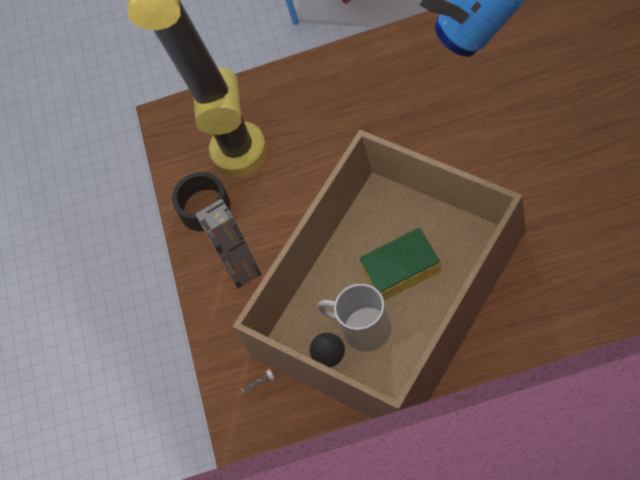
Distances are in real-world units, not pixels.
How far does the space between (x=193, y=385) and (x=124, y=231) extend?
1.540 ft

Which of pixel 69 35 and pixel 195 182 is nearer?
pixel 195 182

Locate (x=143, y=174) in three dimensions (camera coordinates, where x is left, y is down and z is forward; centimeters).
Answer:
(44.9, -16.6, 324.4)

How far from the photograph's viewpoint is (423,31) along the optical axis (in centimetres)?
234.6

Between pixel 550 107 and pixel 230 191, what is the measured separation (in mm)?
578

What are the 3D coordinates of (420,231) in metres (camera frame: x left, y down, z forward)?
(-0.165, -0.014, 2.102)

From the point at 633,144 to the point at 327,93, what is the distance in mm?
552

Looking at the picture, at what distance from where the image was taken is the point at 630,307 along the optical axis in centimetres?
201.5

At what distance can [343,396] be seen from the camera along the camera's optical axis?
199.0cm

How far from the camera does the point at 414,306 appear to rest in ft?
6.831

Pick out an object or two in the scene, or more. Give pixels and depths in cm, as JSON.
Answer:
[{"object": "mug", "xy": [360, 317], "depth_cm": 208.6}]

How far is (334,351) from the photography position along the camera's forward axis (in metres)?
2.017

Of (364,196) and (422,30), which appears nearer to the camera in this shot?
(364,196)

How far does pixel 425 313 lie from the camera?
2.072m

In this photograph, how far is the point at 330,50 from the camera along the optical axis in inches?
93.10

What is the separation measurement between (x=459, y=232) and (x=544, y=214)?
14.4cm

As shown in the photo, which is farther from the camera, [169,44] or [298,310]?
[298,310]

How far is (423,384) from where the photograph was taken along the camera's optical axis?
1941 millimetres
